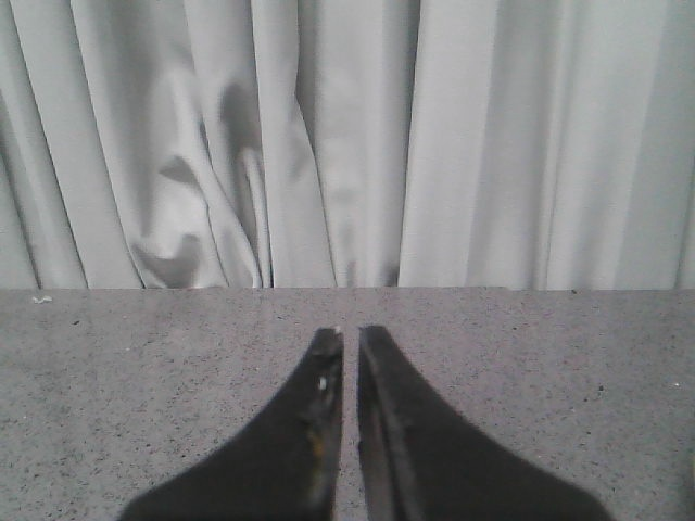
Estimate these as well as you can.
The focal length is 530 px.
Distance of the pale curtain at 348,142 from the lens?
Roughly 61.8 cm.
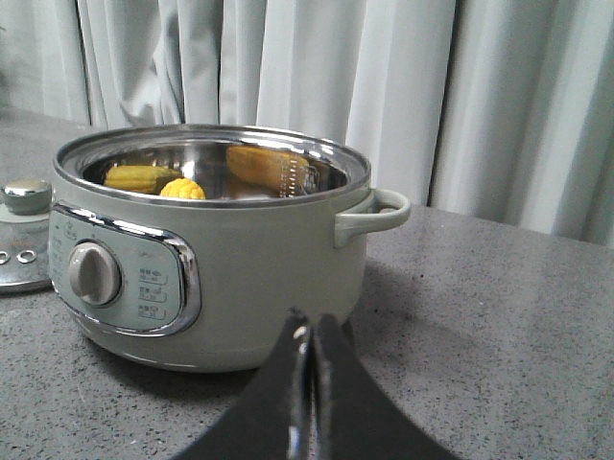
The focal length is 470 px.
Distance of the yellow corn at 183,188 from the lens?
Roughly 40.9 cm.
